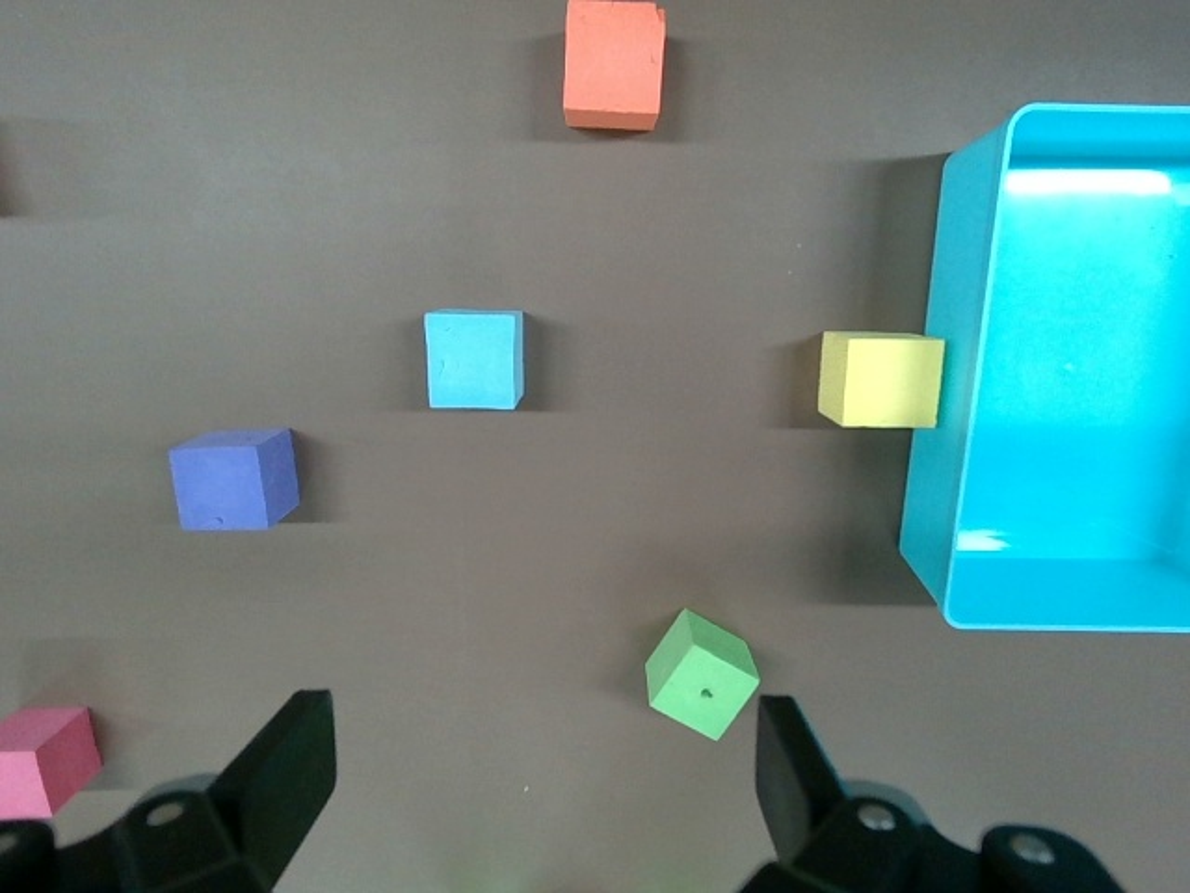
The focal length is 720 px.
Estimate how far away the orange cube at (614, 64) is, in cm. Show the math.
Actual size: about 5.8 cm
Edges: (566, 63), (661, 66)
Apparent size = sqrt((661 - 566)^2 + (66 - 63)^2) = 95 px
Distance = focal length * actual size / apparent size = 720 * 5.8 / 95 = 44.0 cm
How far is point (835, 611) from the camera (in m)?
0.582
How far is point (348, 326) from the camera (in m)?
0.530
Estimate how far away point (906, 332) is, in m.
0.528
